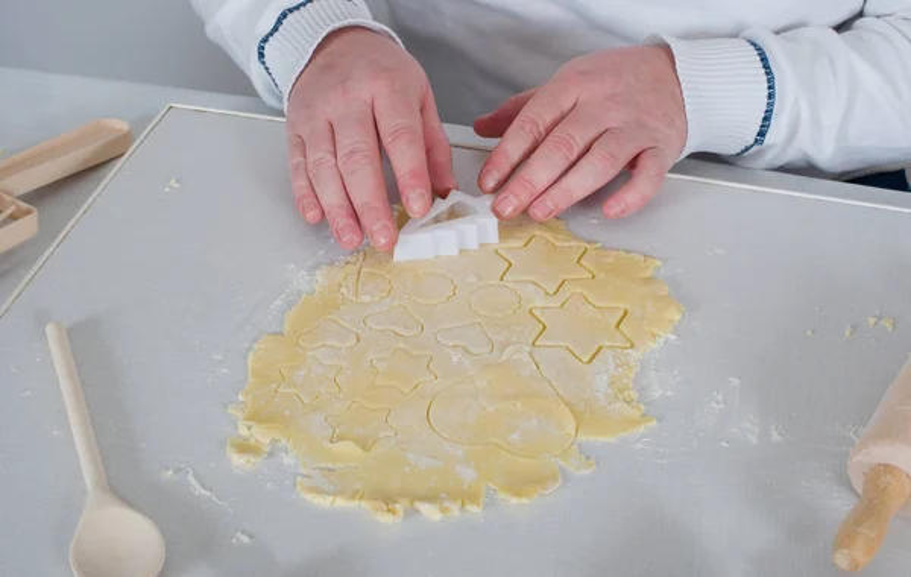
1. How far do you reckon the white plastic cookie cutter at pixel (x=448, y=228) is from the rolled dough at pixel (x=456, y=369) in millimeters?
Roughly 149mm.
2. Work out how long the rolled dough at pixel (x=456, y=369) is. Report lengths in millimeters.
352mm end to end.
